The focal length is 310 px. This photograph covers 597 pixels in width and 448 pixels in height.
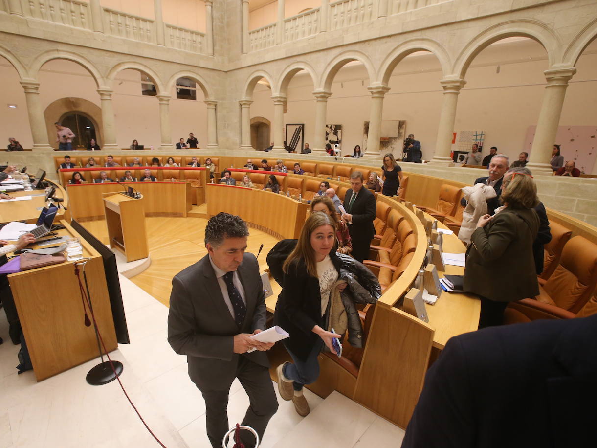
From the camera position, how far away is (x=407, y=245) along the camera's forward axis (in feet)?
9.59

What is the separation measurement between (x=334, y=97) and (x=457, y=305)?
14284mm

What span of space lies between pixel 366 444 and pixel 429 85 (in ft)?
42.4

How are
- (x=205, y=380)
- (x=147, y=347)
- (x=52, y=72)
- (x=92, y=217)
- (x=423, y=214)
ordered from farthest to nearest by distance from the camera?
(x=52, y=72) → (x=92, y=217) → (x=423, y=214) → (x=147, y=347) → (x=205, y=380)

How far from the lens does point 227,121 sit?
14495 mm

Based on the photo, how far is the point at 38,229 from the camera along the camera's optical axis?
2.75 meters

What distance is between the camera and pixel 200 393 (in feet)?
7.84

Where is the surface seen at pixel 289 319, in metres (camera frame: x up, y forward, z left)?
(-0.59, 1.90, 0.05)

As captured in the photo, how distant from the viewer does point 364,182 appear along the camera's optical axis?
847 centimetres

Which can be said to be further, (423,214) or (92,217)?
(92,217)

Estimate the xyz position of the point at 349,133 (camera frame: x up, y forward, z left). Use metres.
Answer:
(4.28, 14.54, -2.40)

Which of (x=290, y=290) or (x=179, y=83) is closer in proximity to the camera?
(x=290, y=290)

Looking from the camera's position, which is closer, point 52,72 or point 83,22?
point 83,22

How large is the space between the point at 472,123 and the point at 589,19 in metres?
4.94

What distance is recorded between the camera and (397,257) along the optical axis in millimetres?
3432

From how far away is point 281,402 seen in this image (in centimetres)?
228

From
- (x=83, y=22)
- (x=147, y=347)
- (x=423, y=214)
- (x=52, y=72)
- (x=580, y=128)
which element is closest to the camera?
(x=147, y=347)

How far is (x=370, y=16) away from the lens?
30.9 ft

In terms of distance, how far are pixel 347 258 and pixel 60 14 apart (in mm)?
14043

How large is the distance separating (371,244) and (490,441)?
13.9ft

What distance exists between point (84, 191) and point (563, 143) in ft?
44.4

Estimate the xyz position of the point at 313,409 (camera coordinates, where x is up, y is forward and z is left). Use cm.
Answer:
(-131, 219, -11)

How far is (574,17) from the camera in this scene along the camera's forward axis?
6322 mm
